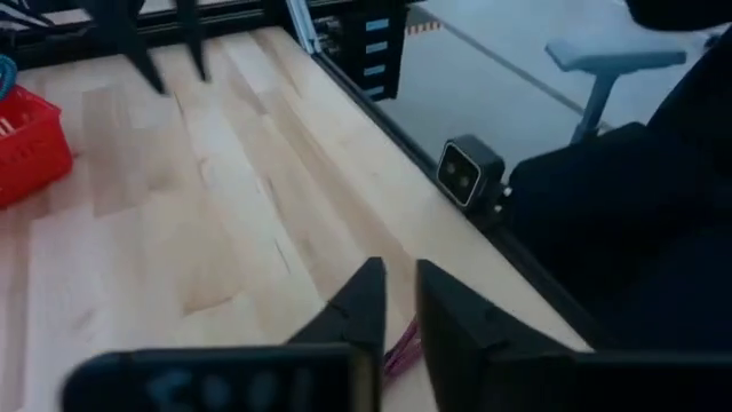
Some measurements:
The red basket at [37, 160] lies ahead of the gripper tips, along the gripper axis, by 211 millimeters.
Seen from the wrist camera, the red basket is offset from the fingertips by 295 millimeters left.
